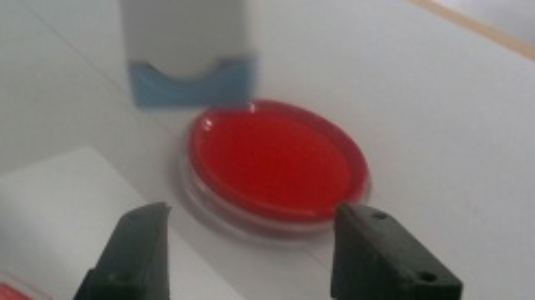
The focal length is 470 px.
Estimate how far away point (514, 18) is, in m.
1.41
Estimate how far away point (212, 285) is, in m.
0.16
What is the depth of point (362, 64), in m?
0.30
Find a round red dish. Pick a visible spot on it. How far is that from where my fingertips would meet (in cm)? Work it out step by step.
Where the fingertips would meet: at (247, 242), depth: about 11.2 cm
Round red dish: at (279, 164), depth: about 19.2 cm
Forward = object depth - fingertip depth = 19.2 - 11.2 = 8.0 cm
Right of the fingertips: about 1.9 cm
Down from the fingertips: about -2.7 cm
Total distance = sqrt(forward^2 + right^2 + down^2) = sqrt(8.0^2 + 1.9^2 + (-2.7)^2) = 8.7 cm
